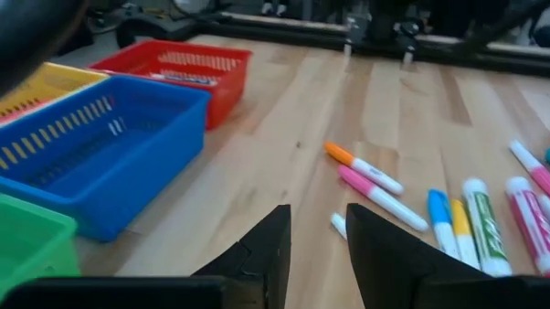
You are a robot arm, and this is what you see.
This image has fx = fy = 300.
nearest to gripper (the green Expo marker at column 496, row 266 | the yellow basket at column 56, row 80):
the green Expo marker
the yellow marker at column 461, row 229 left or right of hand:
right
TCP advance needed to reach the red basket at column 206, row 68:
311mm
side offset from the fingertips to the red basket at column 206, row 68:
left by 127mm
remaining stroke from the gripper tips to the yellow marker at column 461, row 229:
91mm
